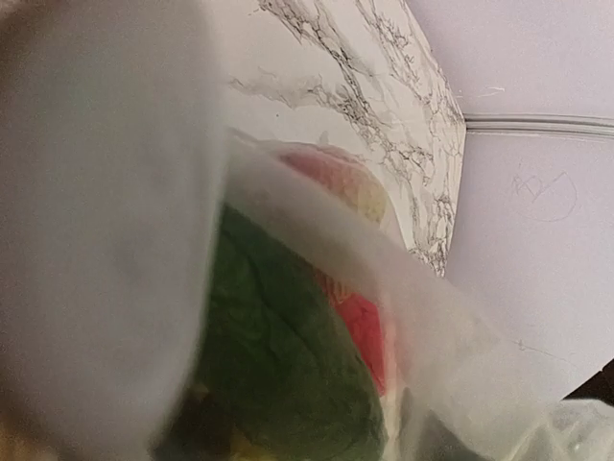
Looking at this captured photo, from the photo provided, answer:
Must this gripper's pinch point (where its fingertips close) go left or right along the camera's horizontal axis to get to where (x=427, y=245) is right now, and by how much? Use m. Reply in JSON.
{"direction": "right", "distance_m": 0.177}

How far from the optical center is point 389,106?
13.61 inches

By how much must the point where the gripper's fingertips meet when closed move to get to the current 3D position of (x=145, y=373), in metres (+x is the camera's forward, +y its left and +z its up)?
(0.063, 0.096, -0.024)

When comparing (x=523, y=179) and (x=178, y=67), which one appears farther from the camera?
(x=523, y=179)

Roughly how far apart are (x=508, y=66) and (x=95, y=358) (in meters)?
0.654

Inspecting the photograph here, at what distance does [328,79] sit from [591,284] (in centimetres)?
57.3

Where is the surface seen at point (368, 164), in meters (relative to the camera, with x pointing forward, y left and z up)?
(0.321, -0.057, 0.073)

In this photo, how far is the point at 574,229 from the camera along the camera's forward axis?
1.570ft

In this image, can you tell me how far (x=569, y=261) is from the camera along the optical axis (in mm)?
473

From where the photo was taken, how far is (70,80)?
0.112 metres

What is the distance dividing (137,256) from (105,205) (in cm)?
3.3

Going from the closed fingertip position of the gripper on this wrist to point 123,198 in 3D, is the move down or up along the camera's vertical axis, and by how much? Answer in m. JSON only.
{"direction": "up", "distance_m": 0.073}

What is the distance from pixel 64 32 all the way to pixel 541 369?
730mm

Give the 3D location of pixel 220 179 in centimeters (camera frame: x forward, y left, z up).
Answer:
(18.9, 5.6, 3.5)

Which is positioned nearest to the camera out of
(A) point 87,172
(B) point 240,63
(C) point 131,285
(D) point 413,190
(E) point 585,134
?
(A) point 87,172

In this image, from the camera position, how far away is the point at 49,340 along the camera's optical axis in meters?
0.114

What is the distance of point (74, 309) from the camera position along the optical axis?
126 mm

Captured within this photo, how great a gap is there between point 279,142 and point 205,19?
101mm

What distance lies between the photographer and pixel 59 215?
0.395 ft

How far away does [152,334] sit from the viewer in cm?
16.0

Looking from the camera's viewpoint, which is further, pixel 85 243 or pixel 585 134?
pixel 585 134

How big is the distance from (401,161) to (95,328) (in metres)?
0.356

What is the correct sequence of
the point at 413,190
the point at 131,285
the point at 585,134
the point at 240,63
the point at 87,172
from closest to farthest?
1. the point at 87,172
2. the point at 131,285
3. the point at 240,63
4. the point at 413,190
5. the point at 585,134

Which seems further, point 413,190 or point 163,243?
point 413,190

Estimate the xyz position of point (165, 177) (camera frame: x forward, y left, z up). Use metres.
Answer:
(0.163, 0.081, 0.033)

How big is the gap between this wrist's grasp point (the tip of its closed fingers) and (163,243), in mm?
122

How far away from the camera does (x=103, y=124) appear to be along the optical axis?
0.131 metres
